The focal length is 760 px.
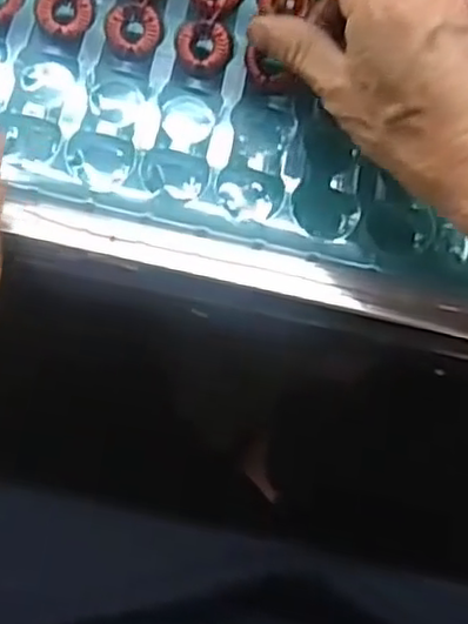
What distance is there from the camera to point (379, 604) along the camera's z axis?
1.547ft

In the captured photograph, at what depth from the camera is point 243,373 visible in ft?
2.809

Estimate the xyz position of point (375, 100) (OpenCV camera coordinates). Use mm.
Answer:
(56, -86, 303)

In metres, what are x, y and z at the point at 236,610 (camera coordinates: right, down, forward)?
(-0.001, 0.167, 0.468)

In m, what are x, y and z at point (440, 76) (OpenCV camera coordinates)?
(0.077, -0.090, 0.287)

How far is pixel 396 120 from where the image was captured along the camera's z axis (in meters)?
0.298

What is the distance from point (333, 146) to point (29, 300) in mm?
546

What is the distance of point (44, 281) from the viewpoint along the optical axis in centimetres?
81.8

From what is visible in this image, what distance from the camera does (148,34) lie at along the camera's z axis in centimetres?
34.2

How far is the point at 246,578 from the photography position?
471 millimetres

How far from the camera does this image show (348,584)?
470 millimetres

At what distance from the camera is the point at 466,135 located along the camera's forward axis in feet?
0.966

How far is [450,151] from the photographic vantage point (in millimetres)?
297

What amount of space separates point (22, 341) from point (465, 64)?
62.9cm
